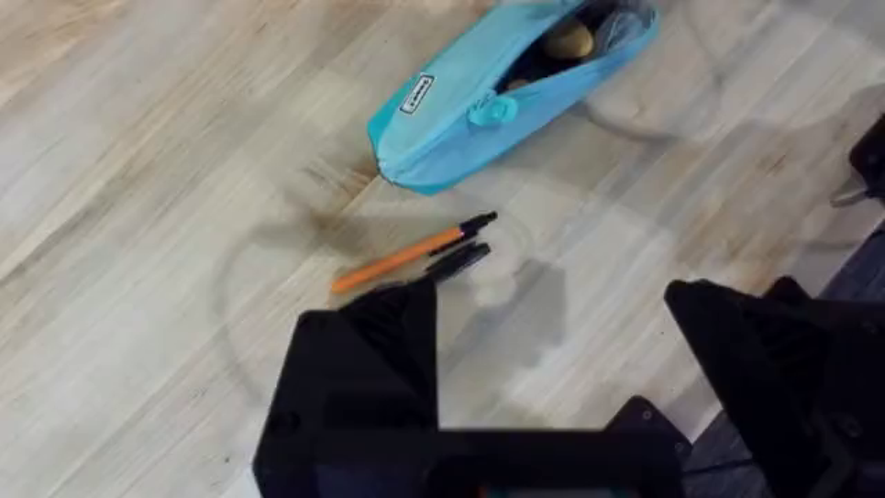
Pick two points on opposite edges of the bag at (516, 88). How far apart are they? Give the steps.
Real size ≈ 8.7 cm
Edge pixels: (473, 26), (543, 126)
Size in the image = √((543 − 473)² + (126 − 26)²) = 122 px
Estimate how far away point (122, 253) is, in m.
0.382
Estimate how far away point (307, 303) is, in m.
0.400
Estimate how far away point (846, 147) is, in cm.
47.1
